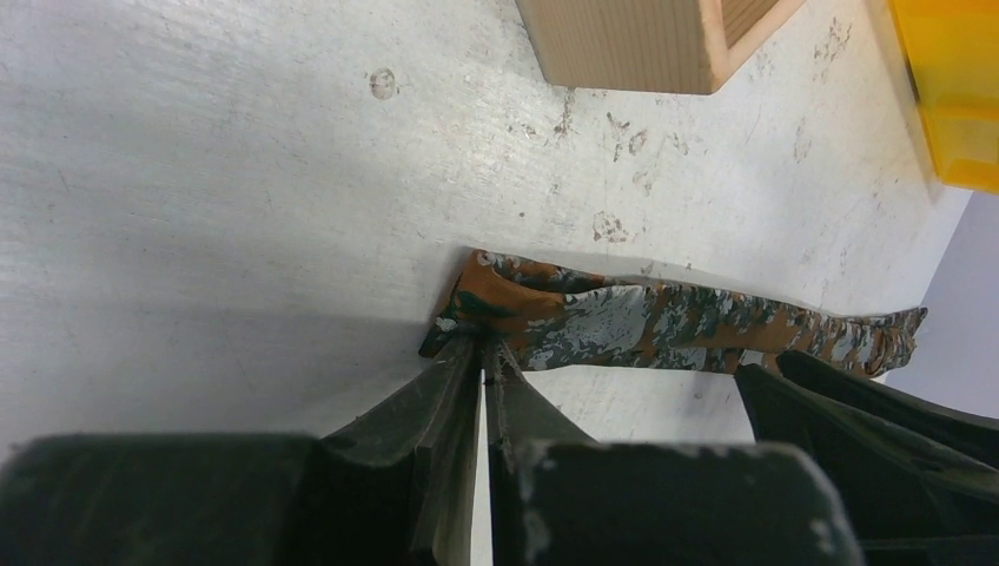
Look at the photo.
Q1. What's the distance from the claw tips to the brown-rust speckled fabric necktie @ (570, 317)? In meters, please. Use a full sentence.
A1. The brown-rust speckled fabric necktie @ (570, 317) is located 0.038 metres from the end effector's fingertips.

